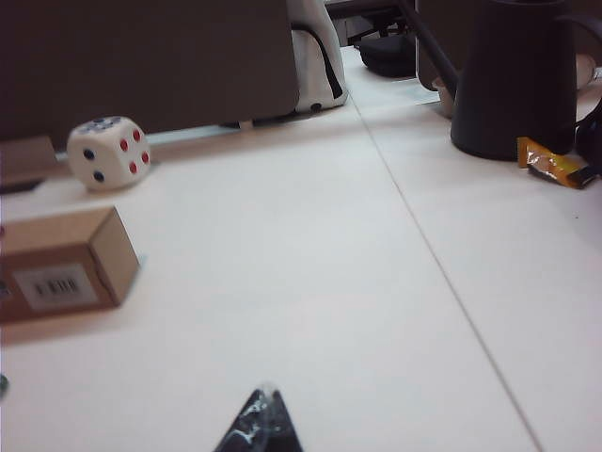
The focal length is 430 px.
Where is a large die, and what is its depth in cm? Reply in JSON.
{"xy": [108, 152], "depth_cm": 57.6}
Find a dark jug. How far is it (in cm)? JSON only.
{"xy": [522, 79], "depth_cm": 46.8}
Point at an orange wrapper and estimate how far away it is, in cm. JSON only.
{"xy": [555, 163], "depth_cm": 45.5}
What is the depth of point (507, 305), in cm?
31.0
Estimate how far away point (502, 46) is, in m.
0.467
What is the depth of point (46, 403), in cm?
29.7
